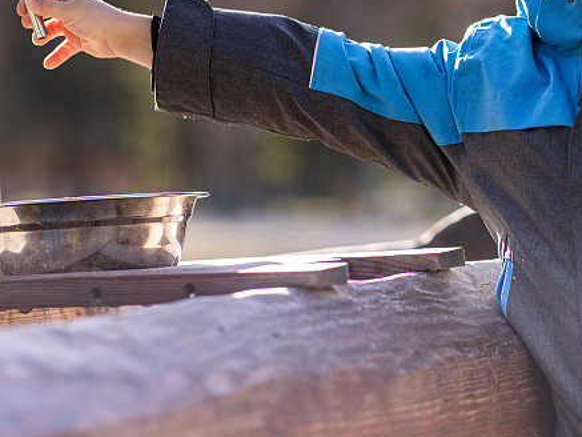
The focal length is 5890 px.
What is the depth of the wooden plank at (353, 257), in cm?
434.8
